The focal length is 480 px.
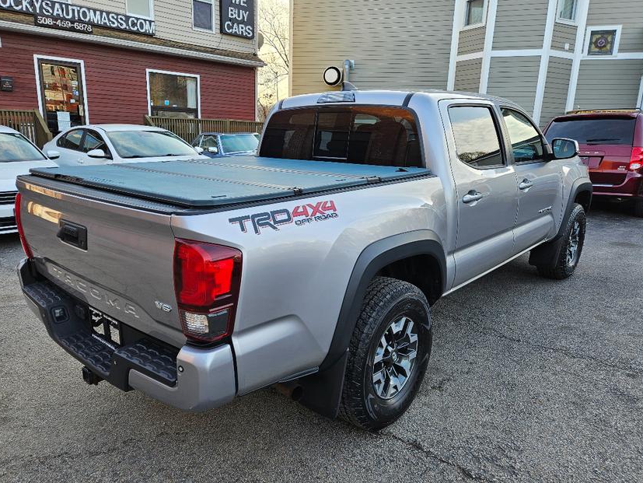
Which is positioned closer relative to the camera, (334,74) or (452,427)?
(452,427)

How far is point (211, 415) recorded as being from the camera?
2.76m

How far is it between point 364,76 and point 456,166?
15276 millimetres

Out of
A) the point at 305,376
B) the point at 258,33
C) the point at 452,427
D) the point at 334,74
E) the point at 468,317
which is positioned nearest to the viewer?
the point at 305,376

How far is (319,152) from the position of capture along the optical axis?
151 inches

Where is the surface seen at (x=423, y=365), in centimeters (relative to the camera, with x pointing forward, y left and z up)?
(284, -60, -74)

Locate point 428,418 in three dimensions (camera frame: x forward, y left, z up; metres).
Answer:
(2.75, -0.62, -1.02)

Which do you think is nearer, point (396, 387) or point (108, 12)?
point (396, 387)

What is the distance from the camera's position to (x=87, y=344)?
7.96ft

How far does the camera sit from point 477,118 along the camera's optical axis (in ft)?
11.9

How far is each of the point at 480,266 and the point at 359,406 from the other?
167cm

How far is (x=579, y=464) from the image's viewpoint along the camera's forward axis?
7.79 ft

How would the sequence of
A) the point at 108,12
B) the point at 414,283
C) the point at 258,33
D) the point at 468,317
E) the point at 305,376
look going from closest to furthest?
the point at 305,376, the point at 414,283, the point at 468,317, the point at 108,12, the point at 258,33

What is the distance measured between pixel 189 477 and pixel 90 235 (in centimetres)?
124

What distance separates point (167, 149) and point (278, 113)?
5239 mm

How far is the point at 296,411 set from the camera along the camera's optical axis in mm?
2828

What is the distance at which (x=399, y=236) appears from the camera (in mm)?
2592

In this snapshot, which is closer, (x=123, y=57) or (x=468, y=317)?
(x=468, y=317)

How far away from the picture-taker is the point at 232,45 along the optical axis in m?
16.6

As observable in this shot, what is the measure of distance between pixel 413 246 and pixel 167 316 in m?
1.40

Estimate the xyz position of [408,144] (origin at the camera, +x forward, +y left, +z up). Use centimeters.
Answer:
(322, -59, 65)

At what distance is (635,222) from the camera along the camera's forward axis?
8445 mm

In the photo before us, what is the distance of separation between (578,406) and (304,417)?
1.64 m
